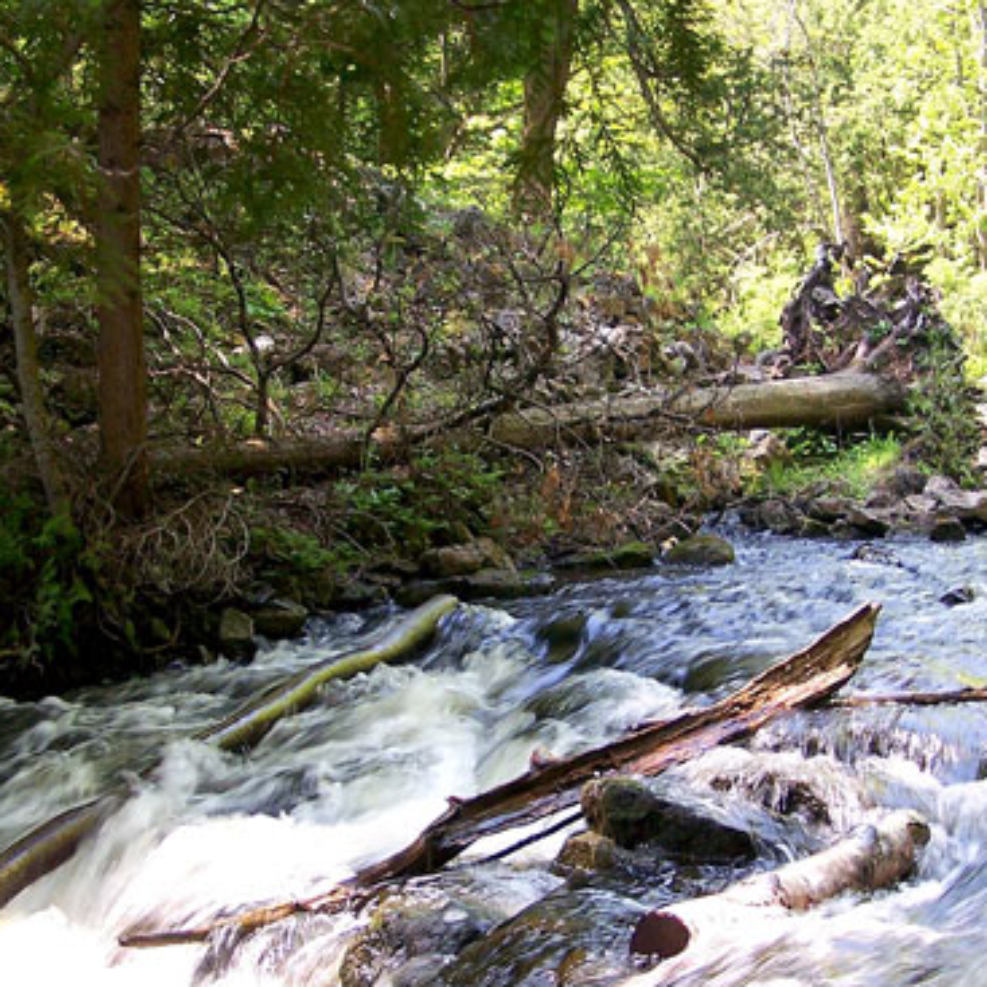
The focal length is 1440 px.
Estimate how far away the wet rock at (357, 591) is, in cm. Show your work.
Endpoints: (332, 599), (387, 588)
Physical span: about 35.3 cm
Span in pixels = sqrt((387 - 332)^2 + (599 - 588)^2) = 56 px
Distance from the camera = focal length * physical span / span in pixels = 1440 * 35.3 / 56 = 907.7 cm
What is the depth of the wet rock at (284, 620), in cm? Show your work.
Endpoints: (251, 619), (309, 619)
Physical span: about 34.1 cm
Span in pixels = 309 - 251 = 58 px
Distance from the camera = focal length * physical span / span in pixels = 1440 * 34.1 / 58 = 846.6 cm
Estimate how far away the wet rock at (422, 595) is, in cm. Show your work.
Endpoints: (397, 601), (439, 582)
Physical span: about 29.3 cm
Span in pixels = sqrt((439 - 397)^2 + (601 - 582)^2) = 46 px
Distance from the camera = focal length * physical span / span in pixels = 1440 * 29.3 / 46 = 917.2 cm
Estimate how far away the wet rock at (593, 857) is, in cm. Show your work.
Endpoints: (553, 863), (625, 864)
Physical span: about 22.7 cm
Span in pixels = sqrt((625 - 553)^2 + (864 - 863)^2) = 72 px
Distance from the camera = focal length * physical span / span in pixels = 1440 * 22.7 / 72 = 454.0 cm
